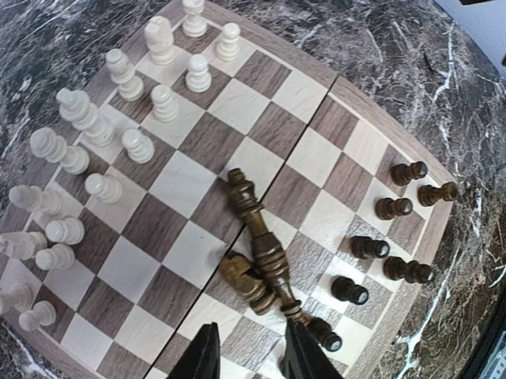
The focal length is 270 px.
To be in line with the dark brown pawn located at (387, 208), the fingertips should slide 9.1 centimeters right.
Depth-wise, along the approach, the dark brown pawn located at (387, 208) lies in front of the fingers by 8.3 centimeters.
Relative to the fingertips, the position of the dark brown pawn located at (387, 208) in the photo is higher.
